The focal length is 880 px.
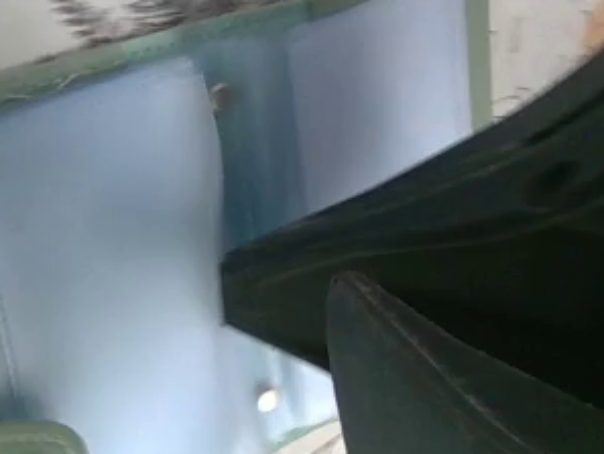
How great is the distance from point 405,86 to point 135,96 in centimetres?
7.6

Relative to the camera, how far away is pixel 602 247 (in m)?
0.133

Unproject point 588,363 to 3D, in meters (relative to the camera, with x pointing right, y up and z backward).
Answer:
(0.044, -0.021, -0.149)

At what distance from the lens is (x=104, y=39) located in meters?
0.162

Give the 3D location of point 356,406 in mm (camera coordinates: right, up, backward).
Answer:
(7, -26, -132)

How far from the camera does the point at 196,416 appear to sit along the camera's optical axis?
18.5 cm

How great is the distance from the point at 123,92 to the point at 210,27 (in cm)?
2.9

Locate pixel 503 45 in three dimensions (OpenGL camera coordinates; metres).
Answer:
(0.052, 0.049, -0.242)

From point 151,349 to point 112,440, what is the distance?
1.9cm

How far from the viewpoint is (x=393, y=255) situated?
0.500 feet

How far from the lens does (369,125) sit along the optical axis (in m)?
0.206

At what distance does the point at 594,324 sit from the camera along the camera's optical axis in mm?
145

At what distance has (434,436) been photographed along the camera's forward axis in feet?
0.328

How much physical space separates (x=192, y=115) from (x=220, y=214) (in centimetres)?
2.2

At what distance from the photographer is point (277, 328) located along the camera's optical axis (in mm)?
176

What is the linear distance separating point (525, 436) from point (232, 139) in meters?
0.110

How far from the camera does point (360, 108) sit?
20.4 centimetres
